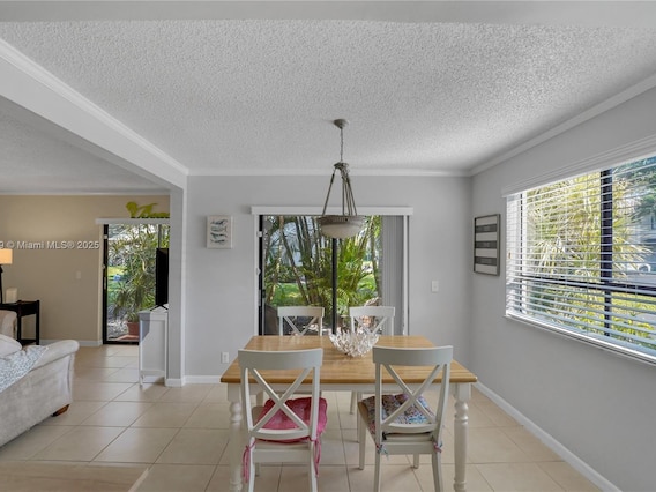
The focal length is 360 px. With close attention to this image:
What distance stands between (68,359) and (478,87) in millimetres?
3891

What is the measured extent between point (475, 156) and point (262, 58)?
247 centimetres

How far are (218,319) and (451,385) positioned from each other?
2.68m

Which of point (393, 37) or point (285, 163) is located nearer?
point (393, 37)

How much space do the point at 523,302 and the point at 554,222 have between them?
75 cm

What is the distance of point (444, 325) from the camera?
13.2 ft

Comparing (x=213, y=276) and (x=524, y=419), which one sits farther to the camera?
(x=213, y=276)

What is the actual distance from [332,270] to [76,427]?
2.73 metres

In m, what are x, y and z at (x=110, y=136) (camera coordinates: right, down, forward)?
(-1.53, -0.77, 2.49)

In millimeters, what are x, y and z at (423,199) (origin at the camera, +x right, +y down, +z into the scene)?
(1070, -526, 4053)

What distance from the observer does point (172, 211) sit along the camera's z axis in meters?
3.92

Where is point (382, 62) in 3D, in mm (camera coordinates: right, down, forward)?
(269, -903, 1772)

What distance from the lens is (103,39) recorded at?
155 cm

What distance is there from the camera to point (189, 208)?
3.99 meters

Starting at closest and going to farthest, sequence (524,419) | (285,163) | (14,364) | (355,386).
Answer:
(355,386) → (14,364) → (524,419) → (285,163)

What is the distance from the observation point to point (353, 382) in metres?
2.04

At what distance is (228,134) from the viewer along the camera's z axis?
111 inches

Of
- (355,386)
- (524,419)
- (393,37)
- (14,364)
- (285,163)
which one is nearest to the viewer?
(393,37)

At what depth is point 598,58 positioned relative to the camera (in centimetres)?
174

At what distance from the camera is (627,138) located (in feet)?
6.92

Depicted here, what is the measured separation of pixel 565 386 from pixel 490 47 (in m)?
2.32

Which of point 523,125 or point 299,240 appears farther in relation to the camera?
point 299,240

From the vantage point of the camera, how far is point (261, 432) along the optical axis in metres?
1.85
